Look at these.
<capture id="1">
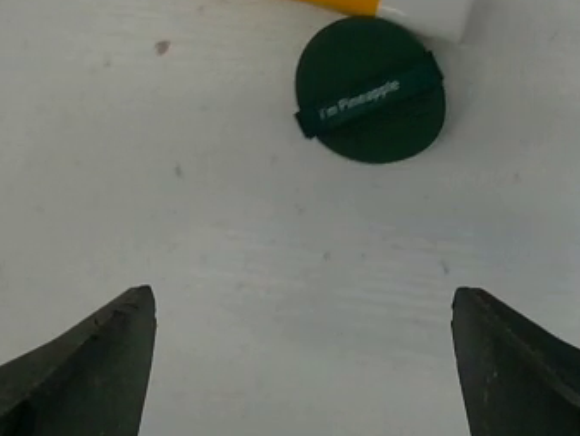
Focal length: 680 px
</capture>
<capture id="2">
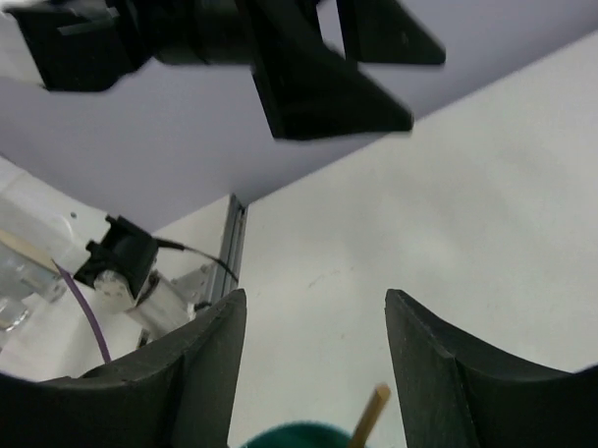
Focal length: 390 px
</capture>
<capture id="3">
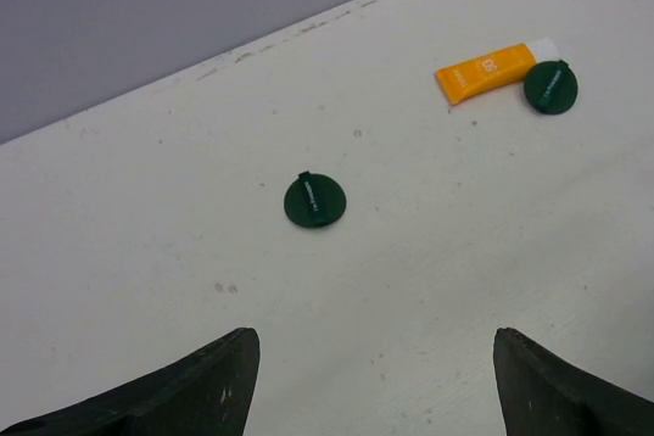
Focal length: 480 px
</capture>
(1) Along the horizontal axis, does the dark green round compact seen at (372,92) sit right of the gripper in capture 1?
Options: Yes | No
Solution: Yes
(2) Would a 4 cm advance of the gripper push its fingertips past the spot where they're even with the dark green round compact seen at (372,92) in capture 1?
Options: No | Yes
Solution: No
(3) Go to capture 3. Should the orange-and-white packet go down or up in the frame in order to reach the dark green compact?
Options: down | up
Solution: down
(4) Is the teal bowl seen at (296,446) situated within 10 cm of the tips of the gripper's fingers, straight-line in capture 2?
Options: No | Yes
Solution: No
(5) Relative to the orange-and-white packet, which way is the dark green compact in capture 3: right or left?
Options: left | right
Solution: left
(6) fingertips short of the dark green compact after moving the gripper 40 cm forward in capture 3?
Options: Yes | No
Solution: No
